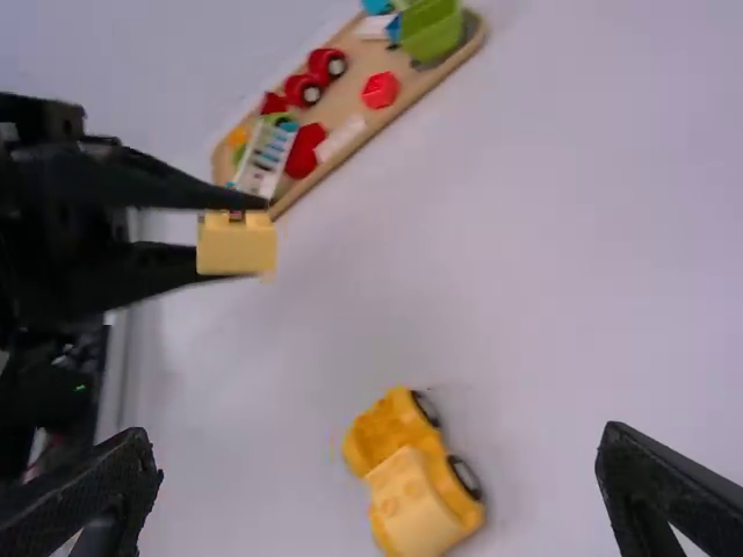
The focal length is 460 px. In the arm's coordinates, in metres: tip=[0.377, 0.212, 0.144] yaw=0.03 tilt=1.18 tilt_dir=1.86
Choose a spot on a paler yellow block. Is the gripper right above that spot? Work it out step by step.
Paler yellow block: at (238, 243)
Going straight down, the gripper lands at: (578, 547)
Gap right in the picture ~ -0.069 m
Gap up in the picture ~ 0.097 m
Picture right, in the arm's axes = (cos(yaw), sin(yaw)) = (cos(0.03), sin(0.03)) = (1.000, 0.030)
Picture up, in the arm's axes = (-sin(yaw), cos(yaw)) = (-0.030, 1.000)
Move = gap right * picture right + gap up * picture up = -0.069 * (1.000, 0.030) + 0.097 * (-0.030, 1.000) = (-0.072, 0.095) m
New position = tip + move = (0.377, 0.212) + (-0.072, 0.095) = (0.305, 0.307) m
Distance to move = sqrt((-0.072)**2 + 0.095**2) = 0.119 m
Lined up (within 0.02 m)? 0.119 >= 0.02, so no
